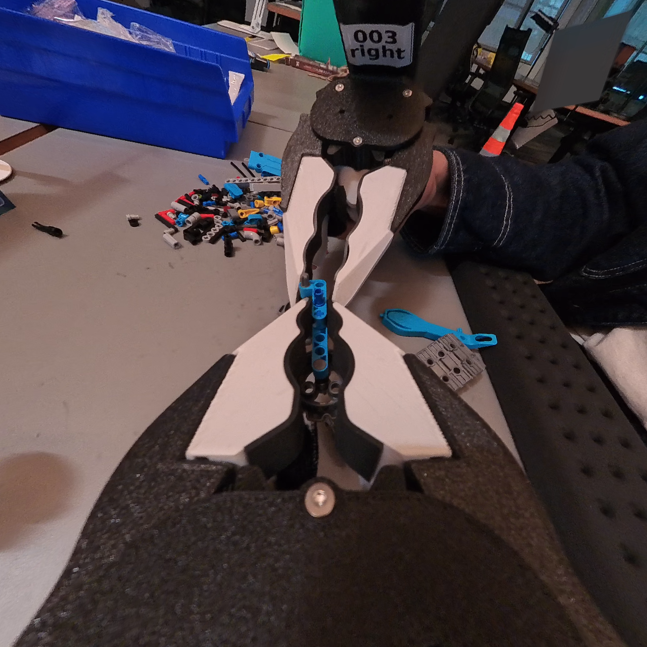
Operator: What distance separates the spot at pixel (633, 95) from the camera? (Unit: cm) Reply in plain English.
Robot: The distance between the lens and the spot at pixel (633, 95) is 319.6 centimetres.
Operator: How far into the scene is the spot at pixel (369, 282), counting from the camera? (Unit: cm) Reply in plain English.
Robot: The estimated depth of the spot at pixel (369, 282) from the camera is 28.2 centimetres.
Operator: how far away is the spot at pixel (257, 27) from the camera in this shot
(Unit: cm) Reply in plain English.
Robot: The range from the camera to the spot at pixel (257, 27) is 115.2 centimetres.
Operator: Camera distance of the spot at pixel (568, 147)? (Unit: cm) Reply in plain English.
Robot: From the lens, the spot at pixel (568, 147) is about 268.9 centimetres away.
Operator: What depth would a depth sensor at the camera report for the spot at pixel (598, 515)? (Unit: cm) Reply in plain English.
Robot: The spot at pixel (598, 515) lies at roughly 15.9 centimetres from the camera.
